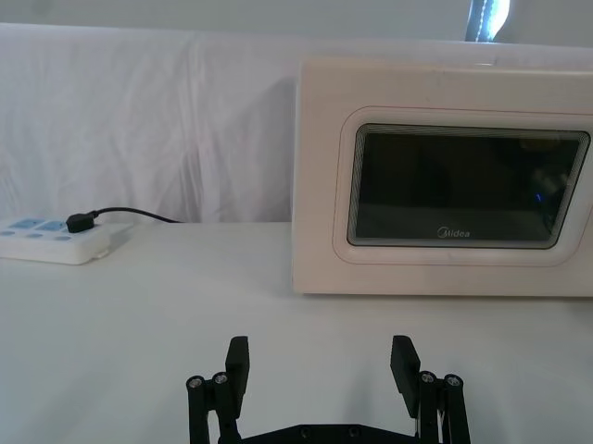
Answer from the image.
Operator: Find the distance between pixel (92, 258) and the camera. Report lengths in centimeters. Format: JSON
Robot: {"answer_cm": 50.1}
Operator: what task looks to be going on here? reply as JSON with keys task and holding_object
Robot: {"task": "unclear, open gripper facing a closed microwave", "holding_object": false}
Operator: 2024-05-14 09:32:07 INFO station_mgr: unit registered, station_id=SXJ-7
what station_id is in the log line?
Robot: The station_id is SXJ-7.
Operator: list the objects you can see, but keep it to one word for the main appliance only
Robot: Microwave
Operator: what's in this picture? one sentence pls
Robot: A black two-fingered gripper is over a white surface, with a pale Midea microwave on the right and a white power strip with a black plug on the left.
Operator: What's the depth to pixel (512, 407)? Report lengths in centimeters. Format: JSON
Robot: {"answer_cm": 28.3}
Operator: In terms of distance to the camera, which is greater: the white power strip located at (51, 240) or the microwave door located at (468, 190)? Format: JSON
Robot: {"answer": "white power strip"}
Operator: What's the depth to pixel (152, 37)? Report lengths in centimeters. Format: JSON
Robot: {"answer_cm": 58.4}
